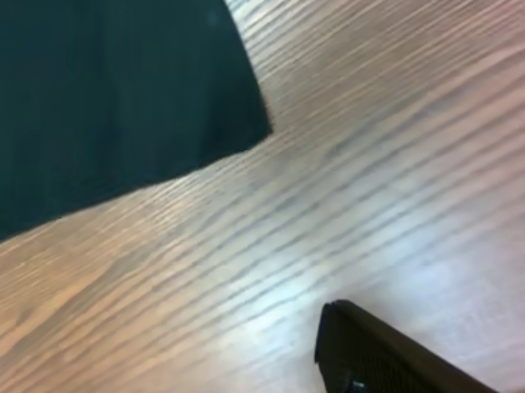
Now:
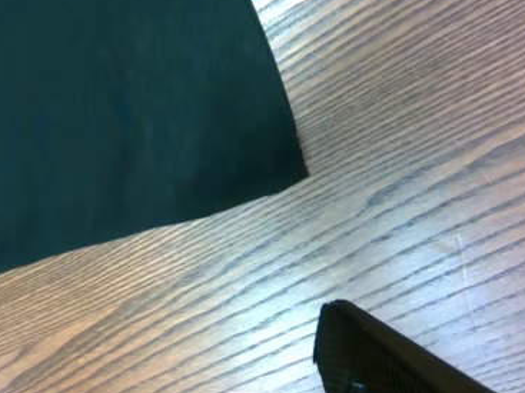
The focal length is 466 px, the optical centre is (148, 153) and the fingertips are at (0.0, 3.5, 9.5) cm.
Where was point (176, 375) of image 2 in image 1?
[166, 327]
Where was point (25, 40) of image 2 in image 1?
[11, 24]
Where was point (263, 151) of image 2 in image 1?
[231, 113]
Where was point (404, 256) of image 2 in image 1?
[362, 202]
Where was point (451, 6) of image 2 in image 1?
out of view
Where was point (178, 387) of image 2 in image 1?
[168, 339]
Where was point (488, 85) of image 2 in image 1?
[424, 43]
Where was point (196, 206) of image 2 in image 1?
[174, 167]
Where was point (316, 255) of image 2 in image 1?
[286, 206]
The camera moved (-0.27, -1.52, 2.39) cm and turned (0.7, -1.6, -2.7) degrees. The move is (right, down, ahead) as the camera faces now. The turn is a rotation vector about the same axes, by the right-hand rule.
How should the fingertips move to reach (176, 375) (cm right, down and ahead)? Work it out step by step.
Same point in image 1: (166, 327)
Lens distortion: small
With the camera's turn undone = (166, 327) rotated by (-0.7, 1.6, 2.7) degrees = (171, 335)
Disparity in y = 335 - 375 = -40 px
Pixels from centre = 335 - 153 = 182 px
Depth = (focal length × move down - pixels from centre × move ahead) / disparity = (466 × (-1.52) - 182 × 2.39) / (-40) = (-708.32 - 434.98) / (-40) = -1143.3 / (-40) = 28.6 cm
Right of the camera = (x - centre x) × depth / focal length = (176 - 148) × 28.6 / 466 = 1.7 cm
Down from the camera = (y - centre y) × depth / focal length = (375 - 153) × 28.6 / 466 = 13.6 cm
Offset = (right, down, depth) - fingertips = (1.7, 13.6, 28.6) - (0.0, 3.5, 9.5) = (1.7, 10.1, 19.1) cm
Would closing now pinch that exact spot? no
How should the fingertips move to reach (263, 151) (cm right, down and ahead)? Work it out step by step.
Same point in image 1: (231, 113)
Lens distortion: small
With the camera's turn undone = (231, 113) rotated by (-0.7, 1.6, 2.7) degrees = (246, 123)
Disparity in y = 123 - 151 = -28 px
Pixels from centre = 123 - 153 = -30 px
Depth = (focal length × move down - pixels from centre × move ahead) / disparity = (466 × (-1.52) - (-30) × 2.39) / (-28) = (-708.32 - (-71.7)) / (-28) = -636.62 / (-28) = 22.7 cm
Right of the camera = (x - centre x) × depth / focal length = (263 - 148) × 22.7 / 466 = 5.6 cm
Down from the camera = (y - centre y) × depth / focal length = (151 - 153) × 22.7 / 466 = -0.1 cm
Offset = (right, down, depth) - fingertips = (5.6, -0.1, 22.7) - (0.0, 3.5, 9.5) = (5.6, -3.6, 13.2) cm
Would closing now pinch that exact spot? no
